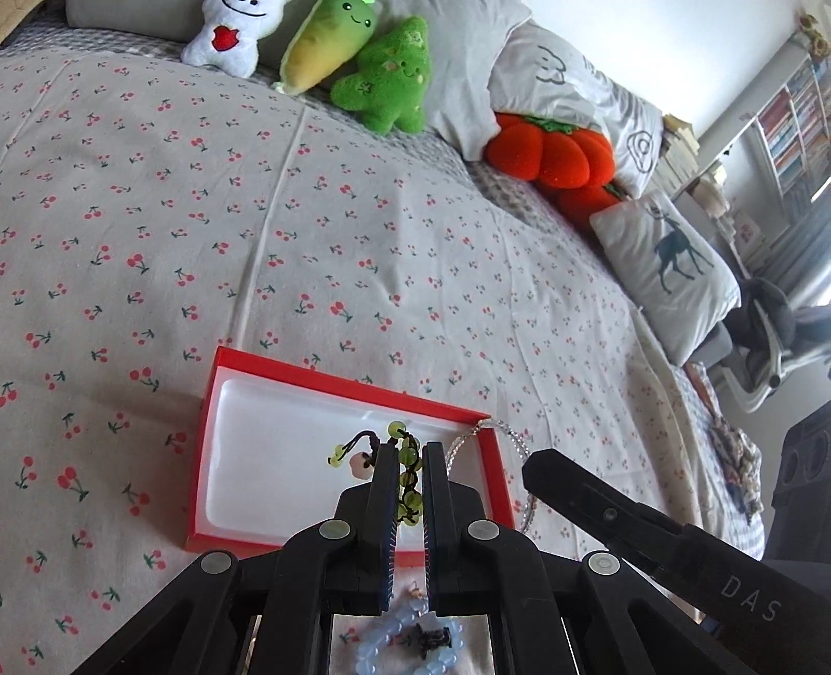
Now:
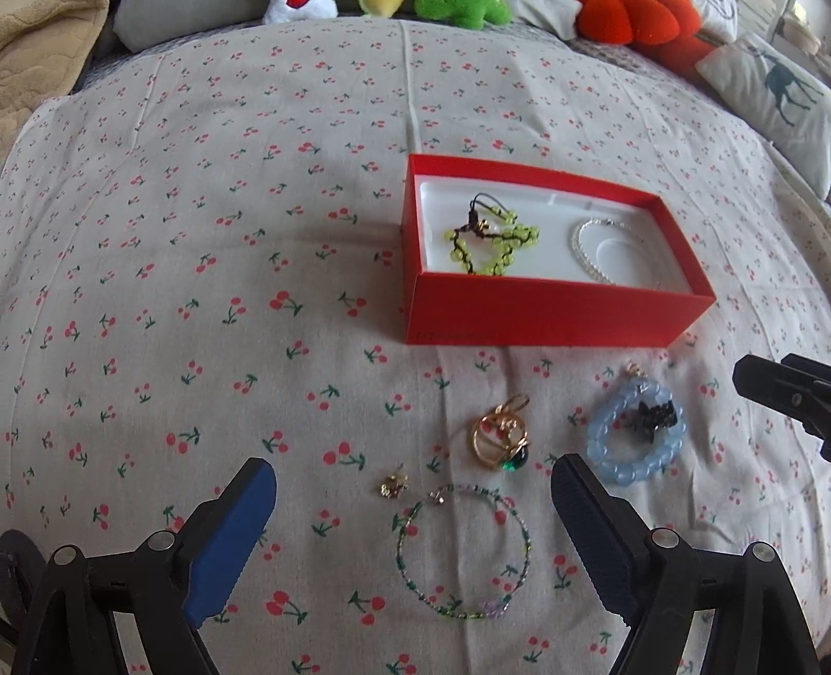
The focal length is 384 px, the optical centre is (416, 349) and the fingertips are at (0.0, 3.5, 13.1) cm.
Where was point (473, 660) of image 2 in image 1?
out of view
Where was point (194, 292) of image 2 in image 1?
out of view
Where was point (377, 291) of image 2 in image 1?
[162, 485]
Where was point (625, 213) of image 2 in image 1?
[444, 431]
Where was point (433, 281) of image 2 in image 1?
[206, 542]
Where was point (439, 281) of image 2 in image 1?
[211, 543]
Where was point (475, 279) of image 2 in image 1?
[248, 545]
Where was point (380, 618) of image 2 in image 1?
out of view
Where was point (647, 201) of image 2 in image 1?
[474, 419]
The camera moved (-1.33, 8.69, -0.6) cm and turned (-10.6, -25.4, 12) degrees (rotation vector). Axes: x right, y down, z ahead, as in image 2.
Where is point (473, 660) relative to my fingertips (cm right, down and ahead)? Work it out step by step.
In image 1: out of view, so can't triangulate
Depth ≈ 12.2 cm
Right of the camera ≈ 2.4 cm
Down from the camera ≈ 13.2 cm
From the fingertips = (right, down, depth) − fingertips = (2.4, 13.2, 12.2) − (0.0, 3.5, 13.1) = (2.4, 9.7, -0.9) cm
Is that point where the fingertips would close? no
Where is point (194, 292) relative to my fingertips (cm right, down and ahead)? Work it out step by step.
In image 1: out of view, so can't triangulate
Depth ≈ 19.5 cm
Right of the camera ≈ -12.9 cm
Down from the camera ≈ -3.3 cm
From the fingertips = (right, down, depth) − fingertips = (-12.9, -3.3, 19.5) − (0.0, 3.5, 13.1) = (-12.9, -6.8, 6.4) cm
Is that point where the fingertips would close? no
